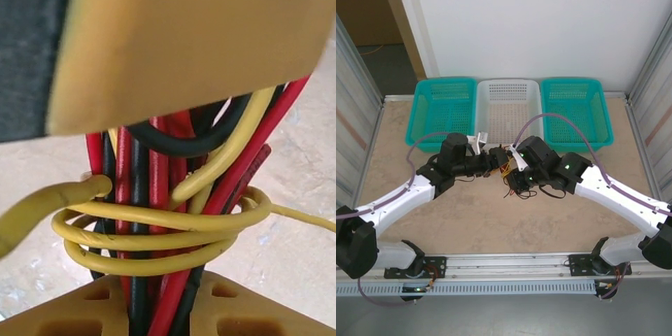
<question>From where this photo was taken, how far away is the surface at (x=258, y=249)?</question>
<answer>It's roughly 284 mm from the lens.</answer>
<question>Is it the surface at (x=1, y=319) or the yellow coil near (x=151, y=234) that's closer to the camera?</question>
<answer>The yellow coil near (x=151, y=234) is in front.</answer>
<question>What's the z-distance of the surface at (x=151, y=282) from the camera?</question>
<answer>Roughly 76 mm from the viewpoint.</answer>
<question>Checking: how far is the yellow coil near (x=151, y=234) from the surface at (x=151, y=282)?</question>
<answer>roughly 9 mm</answer>
